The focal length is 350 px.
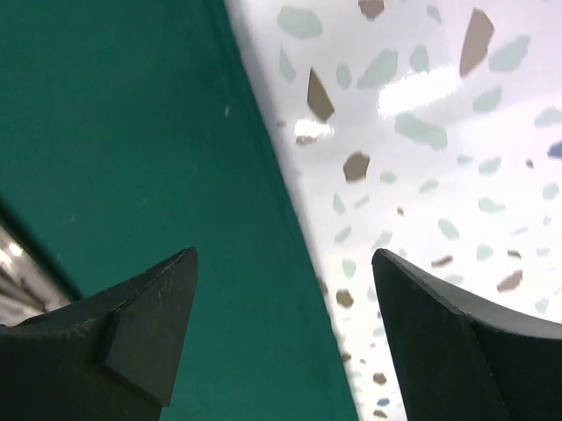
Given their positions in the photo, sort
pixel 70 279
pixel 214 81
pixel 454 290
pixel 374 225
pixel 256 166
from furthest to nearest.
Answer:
pixel 70 279 > pixel 374 225 > pixel 256 166 > pixel 214 81 > pixel 454 290

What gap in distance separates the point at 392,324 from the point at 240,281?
0.489 feet

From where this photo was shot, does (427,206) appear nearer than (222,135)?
No

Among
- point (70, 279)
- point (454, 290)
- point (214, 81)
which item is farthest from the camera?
point (70, 279)

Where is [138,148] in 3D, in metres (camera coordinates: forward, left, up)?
(0.194, 0.085, 0.038)

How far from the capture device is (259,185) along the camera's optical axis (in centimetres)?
20.3

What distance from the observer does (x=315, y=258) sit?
0.24 metres

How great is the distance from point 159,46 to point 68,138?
0.262ft

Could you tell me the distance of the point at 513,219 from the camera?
0.686 feet

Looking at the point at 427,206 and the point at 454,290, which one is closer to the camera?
the point at 454,290

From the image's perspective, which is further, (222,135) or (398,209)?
(398,209)

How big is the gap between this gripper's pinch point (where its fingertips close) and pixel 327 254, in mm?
92

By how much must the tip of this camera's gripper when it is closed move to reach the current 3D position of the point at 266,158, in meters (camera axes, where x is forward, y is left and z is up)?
(0.043, 0.011, 0.050)

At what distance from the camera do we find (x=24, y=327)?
0.07m

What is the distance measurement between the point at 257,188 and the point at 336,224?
5.6 cm

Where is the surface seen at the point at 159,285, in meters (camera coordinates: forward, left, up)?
(0.104, 0.039, -0.021)

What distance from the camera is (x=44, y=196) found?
219 millimetres

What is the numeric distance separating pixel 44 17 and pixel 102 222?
0.12 m

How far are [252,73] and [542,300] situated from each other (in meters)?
0.25

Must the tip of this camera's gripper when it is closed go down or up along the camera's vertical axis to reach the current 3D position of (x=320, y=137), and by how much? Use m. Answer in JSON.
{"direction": "up", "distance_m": 0.060}

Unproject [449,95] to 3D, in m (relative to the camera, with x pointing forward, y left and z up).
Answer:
(0.169, -0.079, 0.060)

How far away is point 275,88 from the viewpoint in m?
0.17

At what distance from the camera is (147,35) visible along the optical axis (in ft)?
0.52

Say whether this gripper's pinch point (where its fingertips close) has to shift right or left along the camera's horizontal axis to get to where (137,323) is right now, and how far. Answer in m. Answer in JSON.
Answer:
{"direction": "left", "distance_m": 0.038}

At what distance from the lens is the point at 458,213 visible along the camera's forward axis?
0.21 m

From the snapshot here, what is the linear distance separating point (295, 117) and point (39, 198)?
174 mm

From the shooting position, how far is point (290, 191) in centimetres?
20.8
